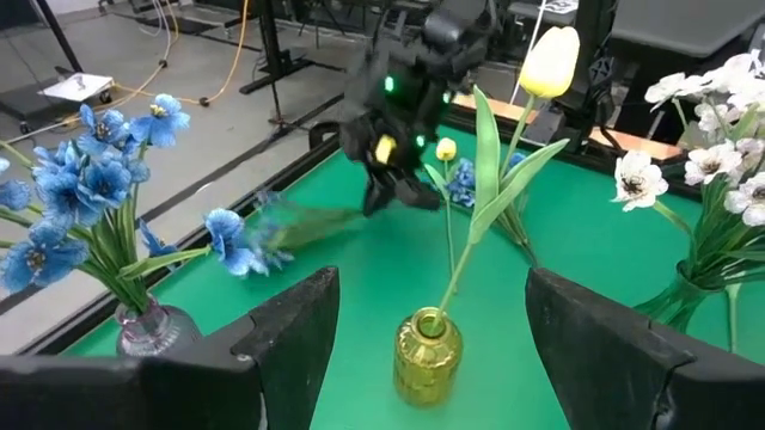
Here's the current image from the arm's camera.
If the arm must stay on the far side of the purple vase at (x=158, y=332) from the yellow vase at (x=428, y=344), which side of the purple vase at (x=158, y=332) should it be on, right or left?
Left.
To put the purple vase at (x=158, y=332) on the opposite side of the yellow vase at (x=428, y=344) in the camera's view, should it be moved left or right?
Right.
